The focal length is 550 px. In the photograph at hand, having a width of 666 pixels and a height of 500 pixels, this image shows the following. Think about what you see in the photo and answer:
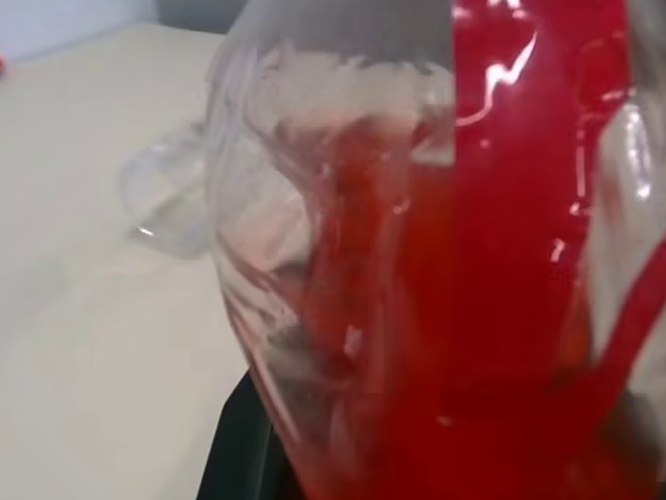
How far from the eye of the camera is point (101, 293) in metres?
0.33

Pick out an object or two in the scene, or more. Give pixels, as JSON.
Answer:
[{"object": "wine glass", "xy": [167, 189]}, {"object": "red drink", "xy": [521, 253]}]

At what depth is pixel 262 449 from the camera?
0.212 feet

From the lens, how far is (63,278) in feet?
1.12

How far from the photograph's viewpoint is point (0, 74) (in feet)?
2.25

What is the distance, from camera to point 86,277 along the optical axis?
34.2 centimetres
